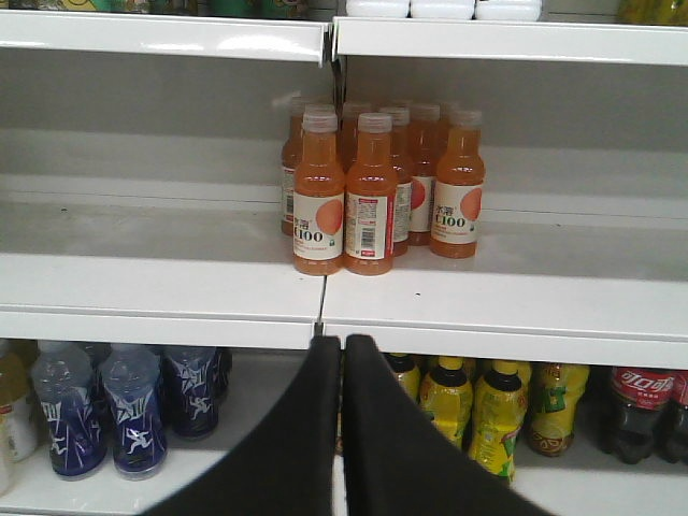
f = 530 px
Prompt: If you nudge a selection box from the orange juice bottle near (371, 177) to the coke on this image using arrow keys, do you press left or right?
Response: right

Prompt: Would a robot that believes the orange juice bottle near (371, 177) is further left than the coke in this view be mistaken?
Response: no

